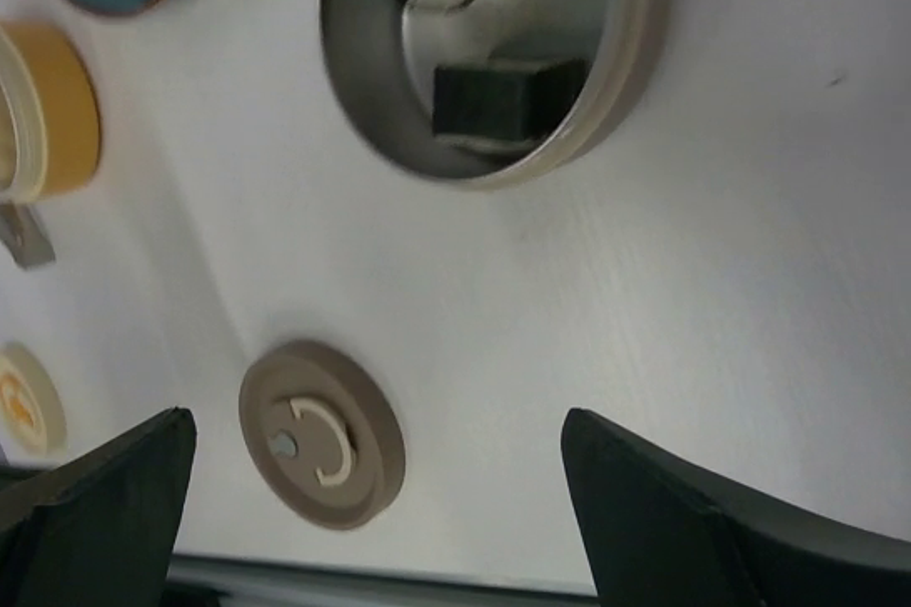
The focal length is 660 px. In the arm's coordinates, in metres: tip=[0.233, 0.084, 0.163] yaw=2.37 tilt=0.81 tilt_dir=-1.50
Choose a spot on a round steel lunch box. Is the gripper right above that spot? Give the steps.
Round steel lunch box: at (511, 35)
Going straight down, the gripper lands at: (612, 279)
Gap right in the image ≈ -0.048 m
Gap up in the image ≈ 0.090 m
Image right, in the arm's axes = (cos(yaw), sin(yaw)) = (cos(2.37), sin(2.37)) = (-0.717, 0.697)
Image up, in the arm's axes = (-sin(yaw), cos(yaw)) = (-0.697, -0.717)
Move = gap right × image right + gap up × image up = -0.048 × (-0.717, 0.697) + 0.090 × (-0.697, -0.717) = (-0.028, -0.098) m
New position = tip + move = (0.233, 0.084) + (-0.028, -0.098) = (0.205, -0.014) m
Length of the move = √((-0.028)² + (-0.098)²) = 0.102 m
Lined up (within 0.02 m)? 0.102 ≥ 0.02, so no
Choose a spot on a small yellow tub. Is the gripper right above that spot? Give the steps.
Small yellow tub: at (69, 115)
Going straight down, the gripper lands at: (612, 279)
Gap right in the image ≈ -0.345 m
Gap up in the image ≈ 0.058 m
Image right, in the arm's axes = (cos(yaw), sin(yaw)) = (cos(2.37), sin(2.37)) = (-0.717, 0.697)
Image up, in the arm's axes = (-sin(yaw), cos(yaw)) = (-0.697, -0.717)
Move = gap right × image right + gap up × image up = -0.345 × (-0.717, 0.697) + 0.058 × (-0.697, -0.717) = (0.207, -0.282) m
New position = tip + move = (0.233, 0.084) + (0.207, -0.282) = (0.440, -0.198) m
Length of the move = √(0.207² + (-0.282)²) = 0.350 m
Lined up (within 0.02 m)? 0.350 ≥ 0.02, so no
